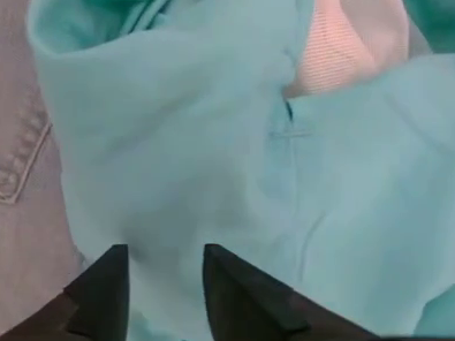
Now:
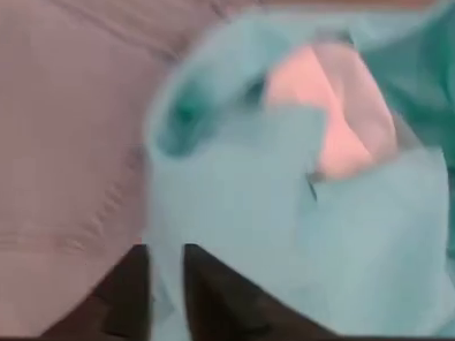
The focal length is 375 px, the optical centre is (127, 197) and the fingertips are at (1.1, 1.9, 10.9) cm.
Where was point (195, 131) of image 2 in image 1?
[126, 23]
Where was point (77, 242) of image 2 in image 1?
out of view
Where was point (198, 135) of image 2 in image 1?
[129, 28]
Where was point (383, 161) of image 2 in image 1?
[390, 69]
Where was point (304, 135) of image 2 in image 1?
[280, 25]
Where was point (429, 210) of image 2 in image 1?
[451, 138]
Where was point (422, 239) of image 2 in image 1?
[437, 179]
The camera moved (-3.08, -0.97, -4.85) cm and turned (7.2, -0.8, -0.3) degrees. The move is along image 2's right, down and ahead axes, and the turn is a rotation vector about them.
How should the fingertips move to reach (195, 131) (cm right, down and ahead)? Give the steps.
Match in image 1: (126, 23)
Lens distortion: small
Corrected for the turn = (126, 23) rotated by (-7.2, 0.8, 0.3) degrees = (132, 77)
Parallax in x = 132 - 195 = -63 px
Pixels from centre = 132 - 127 = 5 px
Depth = (focal length × move right - pixels from centre × move ahead) / parallax = (375 × (-3.08) - 5 × (-4.85)) / (-63) = (-1155 - (-24.25)) / (-63) = -1130.75 / (-63) = 17.9 cm
Right of the camera = (x - centre x) × depth / focal length = (195 - 127) × 17.9 / 375 = 3.2 cm
Down from the camera = (y - centre y) × depth / focal length = (131 - 197) × 17.9 / 375 = -3.2 cm
From the fingertips = (right, down, depth) - fingertips = (3.2, -3.2, 17.9) - (1.1, 1.9, 10.9) = (2.1, -5.1, 7.0) cm
Between the fingers? no
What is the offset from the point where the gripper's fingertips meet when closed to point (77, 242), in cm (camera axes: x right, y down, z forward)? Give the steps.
Match in image 1: out of view, so can't triangulate
Depth by eye ≈ 22.3 cm
Right of the camera = (x - centre x) × depth / focal length = (77 - 127) × 22.3 / 375 = -3.0 cm
Down from the camera = (y - centre y) × depth / focal length = (242 - 197) × 22.3 / 375 = 2.7 cm
From the fingertips = (right, down, depth) - fingertips = (-3.0, 2.7, 22.3) - (1.1, 1.9, 10.9) = (-4.1, 0.8, 11.4) cm
Between the fingers? no
